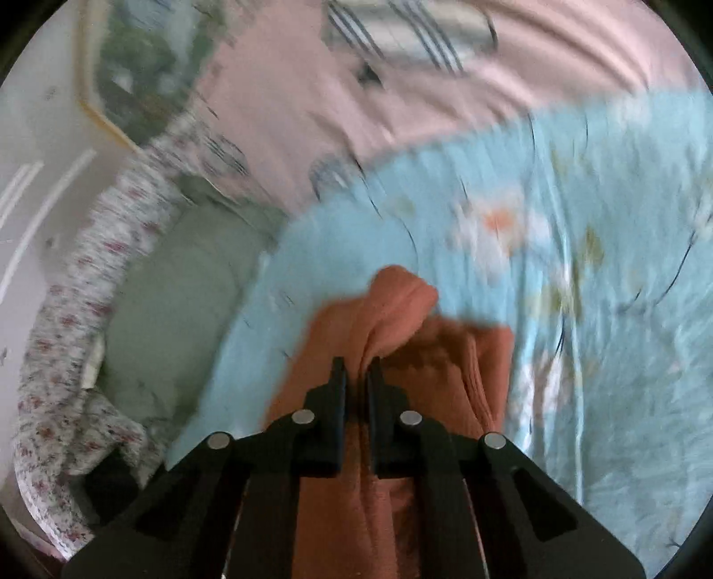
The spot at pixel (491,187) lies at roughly 0.252 meters from the camera.
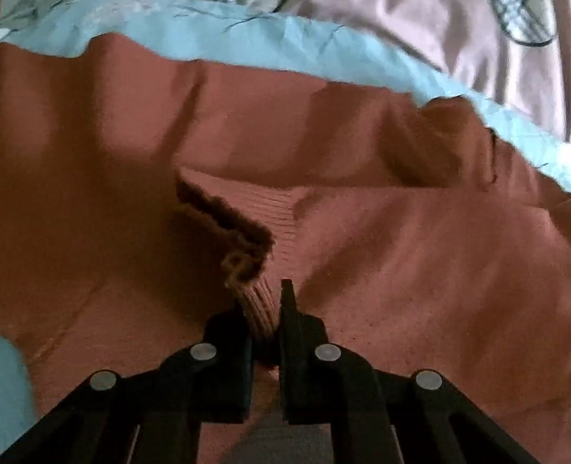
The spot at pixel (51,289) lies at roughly 0.114 meters from the camera.
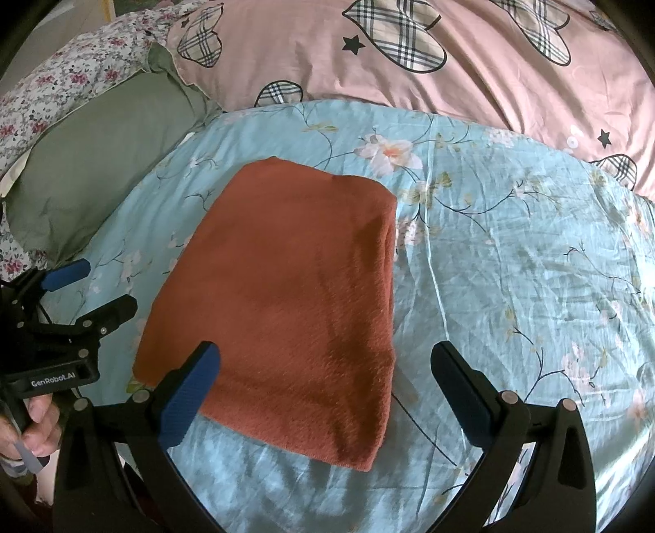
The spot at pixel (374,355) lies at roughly 0.165 meters from the camera.
